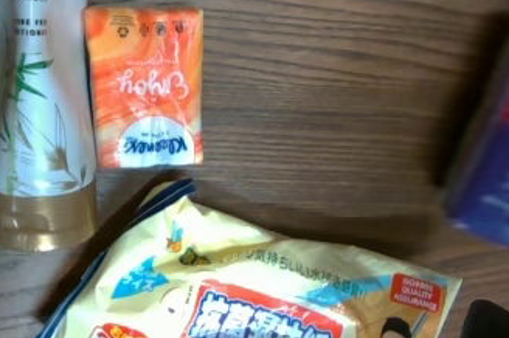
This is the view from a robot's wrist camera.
Suppose the orange sachet located at (143, 41) gets nudged to the left in the picture; would it end up more centred?
Answer: no
Is a small leftward camera yaw a good way to centre the orange sachet located at (143, 41)?
Answer: yes
